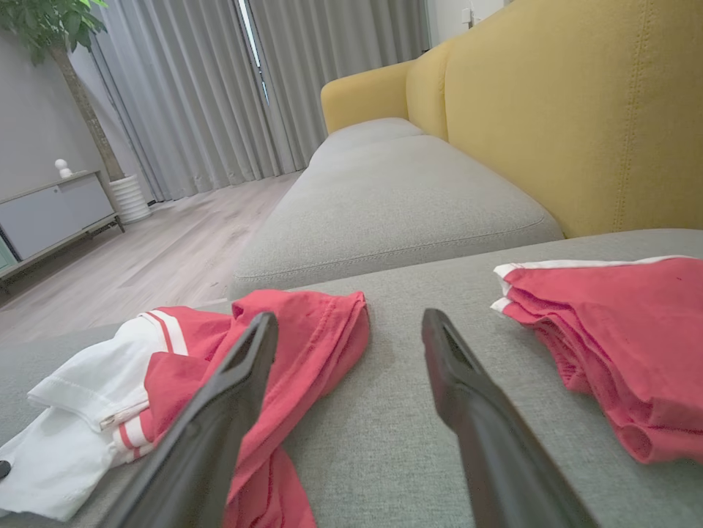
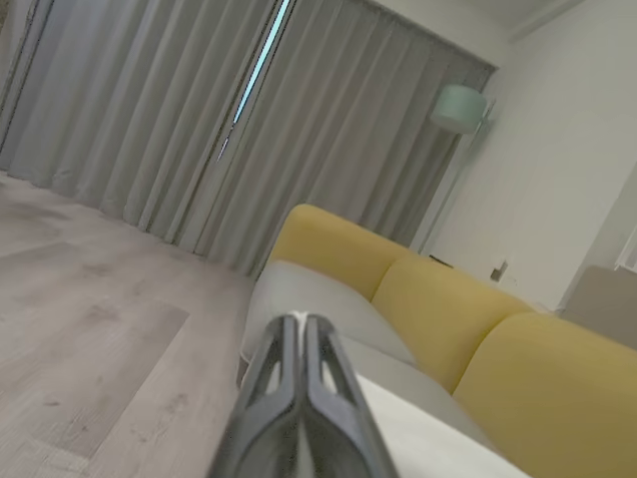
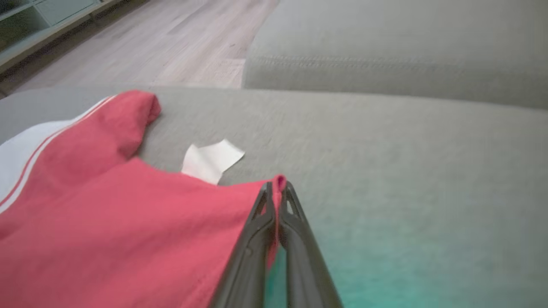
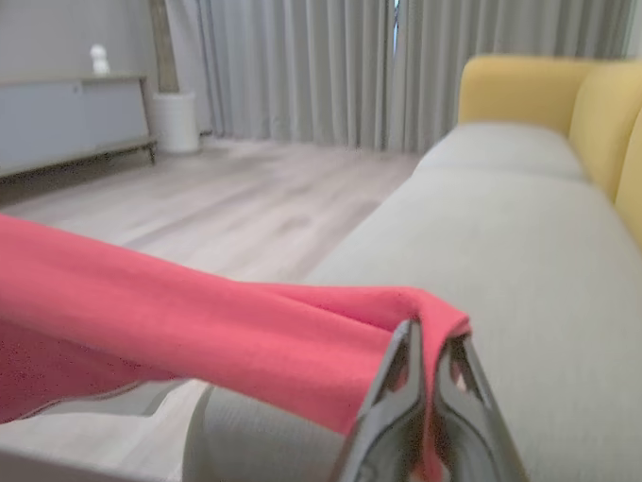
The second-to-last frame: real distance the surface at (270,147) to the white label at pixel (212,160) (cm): 4.3
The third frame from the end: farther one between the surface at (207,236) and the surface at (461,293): surface at (207,236)
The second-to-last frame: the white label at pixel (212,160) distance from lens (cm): 15.1
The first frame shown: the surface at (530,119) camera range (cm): 68.1
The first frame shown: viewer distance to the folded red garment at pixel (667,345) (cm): 17.1
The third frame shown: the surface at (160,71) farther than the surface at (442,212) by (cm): 96.2
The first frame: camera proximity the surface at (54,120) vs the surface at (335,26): surface at (54,120)
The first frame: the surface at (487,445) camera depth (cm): 6.6
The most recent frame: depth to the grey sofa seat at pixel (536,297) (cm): 55.1
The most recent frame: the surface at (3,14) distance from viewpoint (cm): 255.7
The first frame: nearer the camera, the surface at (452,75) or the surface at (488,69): surface at (488,69)
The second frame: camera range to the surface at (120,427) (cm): 110.2
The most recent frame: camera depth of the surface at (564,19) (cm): 286.7
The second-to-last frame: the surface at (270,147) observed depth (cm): 15.3
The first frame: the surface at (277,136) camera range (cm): 356.8
